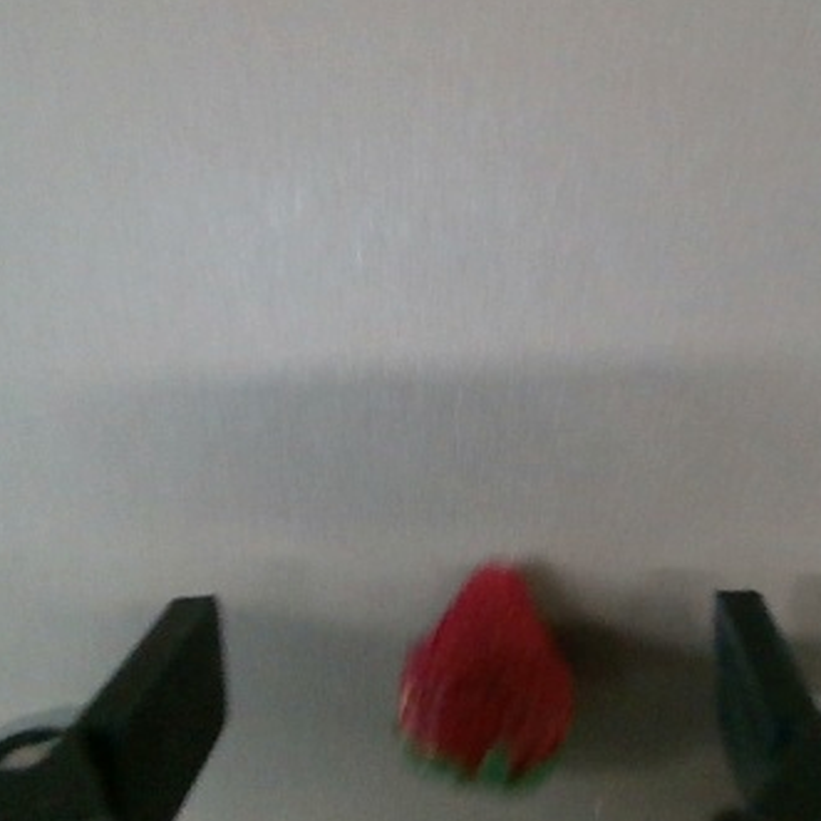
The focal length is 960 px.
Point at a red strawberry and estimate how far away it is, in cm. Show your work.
Location: (484, 693)
Endpoints: (436, 761), (544, 625)
Size in pixels = sqrt((544 - 436)^2 + (761 - 625)^2) = 174 px
True size: about 2.8 cm
Depth = focal length * true size / size in pixels = 960 * 2.8 / 174 = 15.4 cm
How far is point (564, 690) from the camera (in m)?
0.166
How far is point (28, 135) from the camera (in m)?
0.225
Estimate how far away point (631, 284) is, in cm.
17.3
